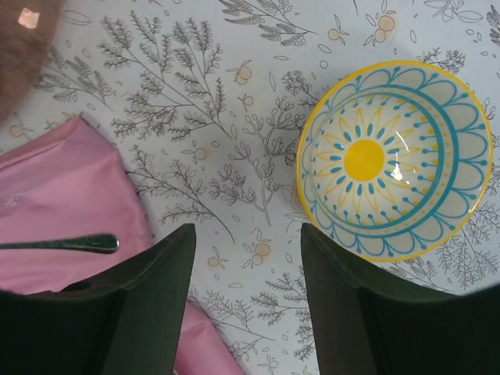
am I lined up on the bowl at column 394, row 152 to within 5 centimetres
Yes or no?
no

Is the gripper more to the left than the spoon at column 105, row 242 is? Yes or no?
no

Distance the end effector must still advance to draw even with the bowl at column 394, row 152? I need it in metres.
0.086 metres

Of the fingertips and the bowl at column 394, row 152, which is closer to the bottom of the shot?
the fingertips

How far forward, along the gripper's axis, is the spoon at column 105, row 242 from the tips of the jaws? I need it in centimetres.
4.1 centimetres

